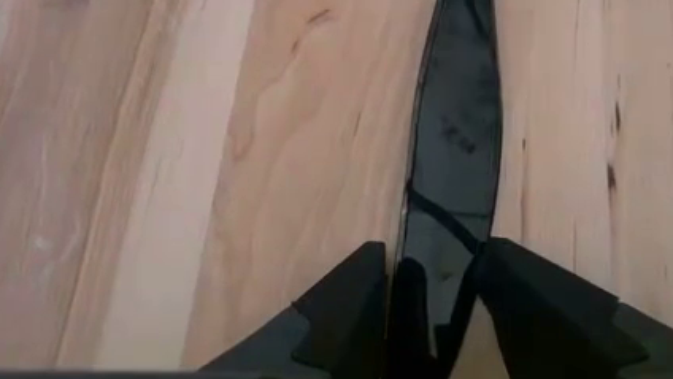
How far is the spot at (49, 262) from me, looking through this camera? Approx. 10.2cm
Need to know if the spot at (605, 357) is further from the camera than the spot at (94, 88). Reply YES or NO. NO
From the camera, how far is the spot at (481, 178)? Approx. 9.2cm
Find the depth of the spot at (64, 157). Approx. 10.6cm
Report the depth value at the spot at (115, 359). Approx. 9.6cm
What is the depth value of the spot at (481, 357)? Approx. 8.7cm
